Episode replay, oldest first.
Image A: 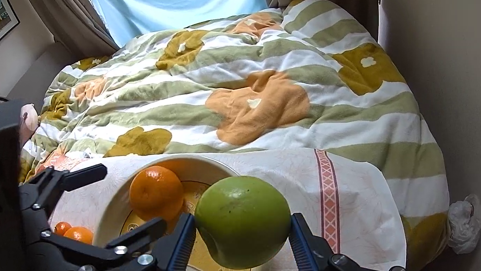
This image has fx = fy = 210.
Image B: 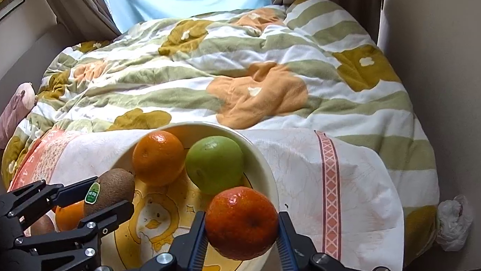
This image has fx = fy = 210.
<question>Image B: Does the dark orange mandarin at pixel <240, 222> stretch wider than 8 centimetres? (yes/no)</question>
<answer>No</answer>
